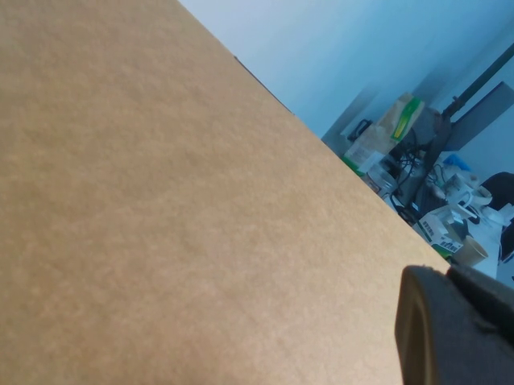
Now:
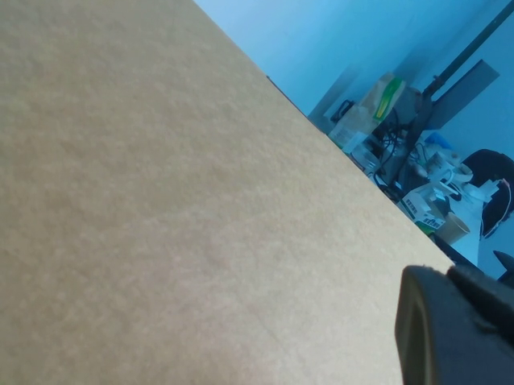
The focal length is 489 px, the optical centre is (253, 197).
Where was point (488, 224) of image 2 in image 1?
[507, 248]
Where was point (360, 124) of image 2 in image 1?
[377, 143]
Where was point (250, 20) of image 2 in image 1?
[269, 39]
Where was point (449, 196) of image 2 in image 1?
[468, 220]
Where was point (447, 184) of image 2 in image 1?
[465, 206]
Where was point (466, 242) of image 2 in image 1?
[483, 267]
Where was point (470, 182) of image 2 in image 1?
[489, 205]
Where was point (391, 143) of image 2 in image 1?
[408, 164]
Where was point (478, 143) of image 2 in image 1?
[498, 166]
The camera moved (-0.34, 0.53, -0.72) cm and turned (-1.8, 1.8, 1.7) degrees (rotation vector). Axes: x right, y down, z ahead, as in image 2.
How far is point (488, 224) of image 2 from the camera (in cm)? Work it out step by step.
Match in image 1: (507, 248)
Lens distortion: small
With the camera's turn undone = (507, 248) rotated by (1.8, -1.8, -1.7) degrees = (488, 225)
Disparity in y = 225 - 224 = 1 px, too small to triangulate
Depth ~ 164.7 cm
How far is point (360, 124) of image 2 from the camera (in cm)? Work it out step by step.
Match in image 1: (377, 143)
Lens distortion: small
With the camera's turn undone = (377, 143) rotated by (1.8, -1.8, -1.7) degrees = (359, 124)
Disparity in x = 359 - 360 = -1 px, too small to triangulate
Depth ~ 133.0 cm
